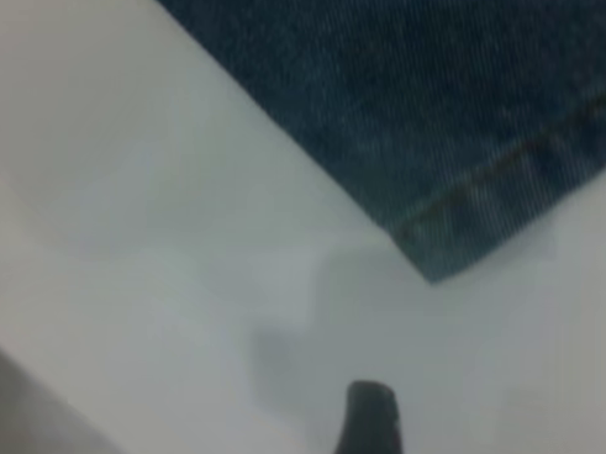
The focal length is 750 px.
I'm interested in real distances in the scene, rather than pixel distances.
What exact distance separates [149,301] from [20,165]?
1.90 inches

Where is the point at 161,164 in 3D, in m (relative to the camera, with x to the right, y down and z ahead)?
(-0.036, -0.016, 0.192)

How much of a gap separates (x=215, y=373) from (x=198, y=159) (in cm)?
5.8

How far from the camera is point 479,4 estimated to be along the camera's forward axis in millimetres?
175

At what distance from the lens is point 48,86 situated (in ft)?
0.62

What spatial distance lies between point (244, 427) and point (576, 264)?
3.84 inches

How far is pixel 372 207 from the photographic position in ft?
0.62

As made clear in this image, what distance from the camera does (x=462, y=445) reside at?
8.02 inches

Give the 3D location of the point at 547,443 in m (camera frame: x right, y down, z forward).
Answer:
(0.065, 0.058, 0.202)

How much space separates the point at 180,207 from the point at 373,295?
55mm

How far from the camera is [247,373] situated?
202mm

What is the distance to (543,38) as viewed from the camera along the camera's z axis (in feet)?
0.58

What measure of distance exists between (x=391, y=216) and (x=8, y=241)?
0.10m

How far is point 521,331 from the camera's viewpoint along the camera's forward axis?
0.642ft

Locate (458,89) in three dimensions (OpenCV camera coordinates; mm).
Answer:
(37, -33, 180)

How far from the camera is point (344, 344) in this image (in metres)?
0.20

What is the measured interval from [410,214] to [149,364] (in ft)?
0.27

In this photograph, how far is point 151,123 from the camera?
190 millimetres
